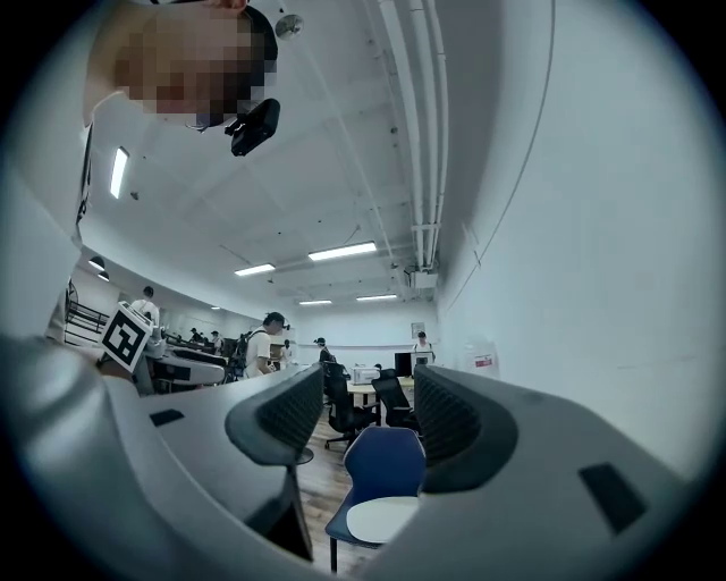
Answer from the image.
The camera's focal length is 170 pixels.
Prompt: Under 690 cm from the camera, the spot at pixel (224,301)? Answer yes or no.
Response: Yes

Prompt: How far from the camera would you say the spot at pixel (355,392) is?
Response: 218.4 cm

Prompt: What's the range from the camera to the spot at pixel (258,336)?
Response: 163.4 cm

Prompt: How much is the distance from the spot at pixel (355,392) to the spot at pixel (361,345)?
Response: 343.4 cm

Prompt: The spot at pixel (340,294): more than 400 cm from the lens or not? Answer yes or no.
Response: Yes

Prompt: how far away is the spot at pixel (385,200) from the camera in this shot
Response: 284.4 cm

